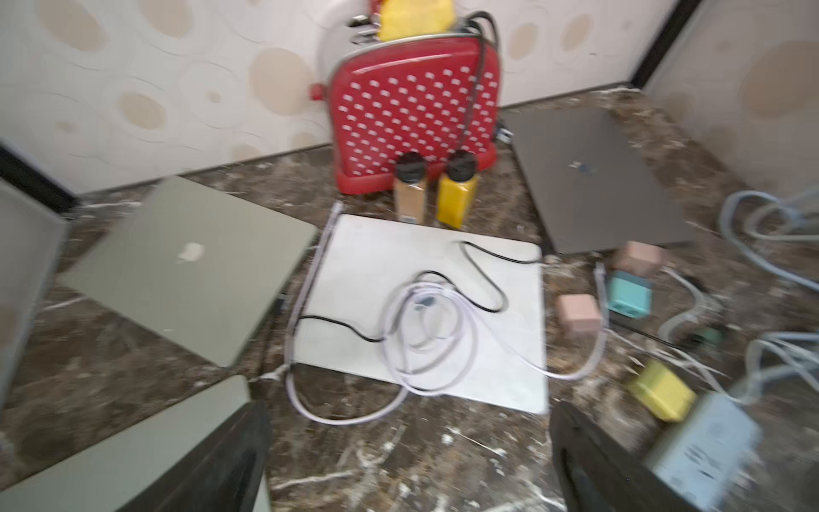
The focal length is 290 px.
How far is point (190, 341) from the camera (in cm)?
36.0
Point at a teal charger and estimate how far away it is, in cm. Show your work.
Position in the image: (629, 289)
Endpoints: (623, 315), (636, 276)
Size in pixels = sqrt((636 - 623)**2 + (315 - 276)**2) = 41 px
Actual size ~ 5.1 cm
Distance = focal length * actual size / size in pixels = 290 * 5.1 / 41 = 36.1 cm
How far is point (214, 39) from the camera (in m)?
0.422
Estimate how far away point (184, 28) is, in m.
0.404
